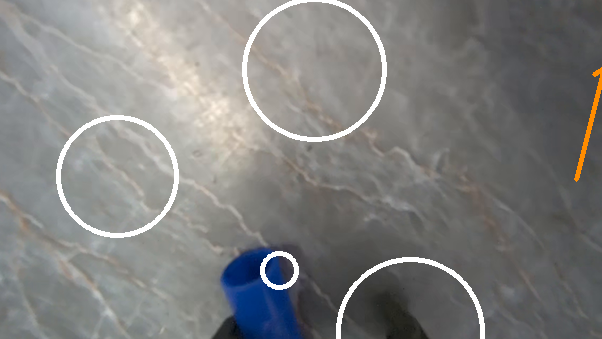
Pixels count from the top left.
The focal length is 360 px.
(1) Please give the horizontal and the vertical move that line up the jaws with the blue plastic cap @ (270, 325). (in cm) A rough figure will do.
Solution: 1 left, 1 up
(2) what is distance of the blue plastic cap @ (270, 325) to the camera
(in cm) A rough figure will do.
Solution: 9
